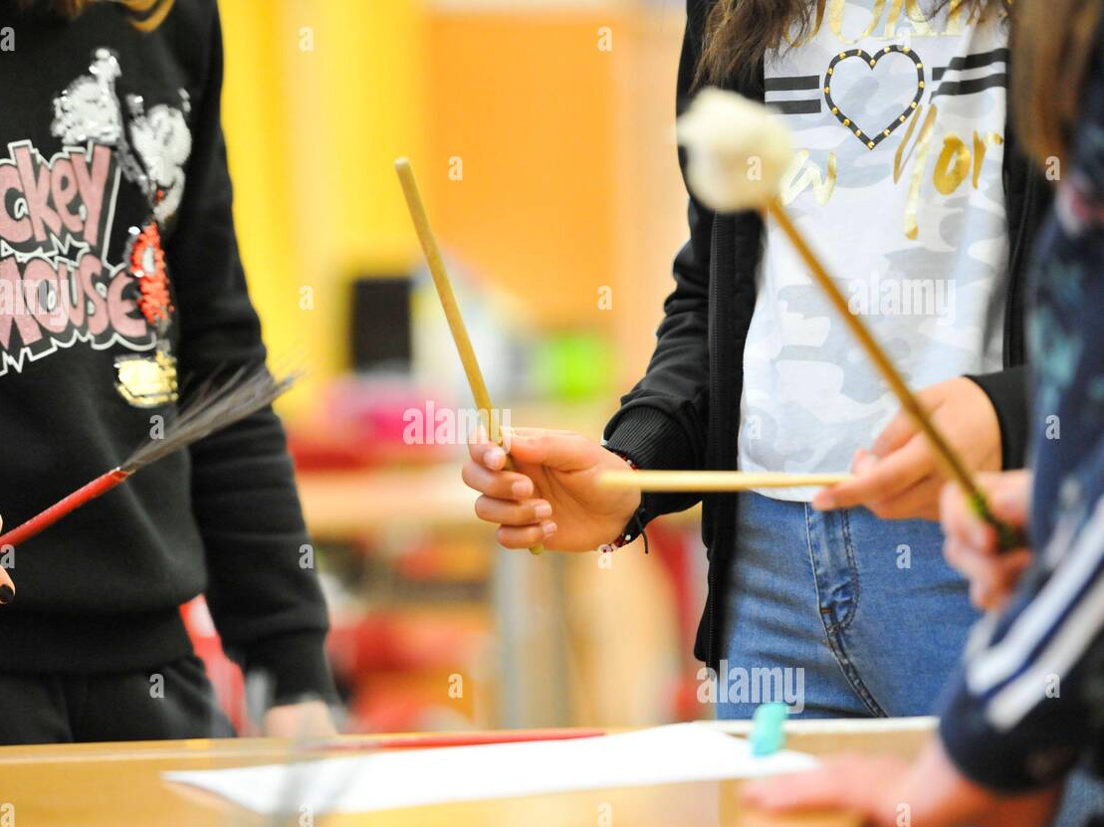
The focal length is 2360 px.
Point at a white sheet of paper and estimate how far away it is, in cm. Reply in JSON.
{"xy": [491, 769], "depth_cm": 134.0}
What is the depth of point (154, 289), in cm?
171.2
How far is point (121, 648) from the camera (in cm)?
162.4
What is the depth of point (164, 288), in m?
1.729
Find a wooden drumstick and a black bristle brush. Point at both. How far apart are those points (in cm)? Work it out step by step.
Wooden drumstick: at (452, 310), depth ≈ 147.9 cm
Black bristle brush: at (173, 439), depth ≈ 147.0 cm
Difference in the image plane ≈ 19.1 cm
Depth difference = 147.9 - 147.0 = 0.9 cm
Distance = √(difference in the image plane² + depth difference²) = √(19.1² + 0.9²) = 19.1 cm
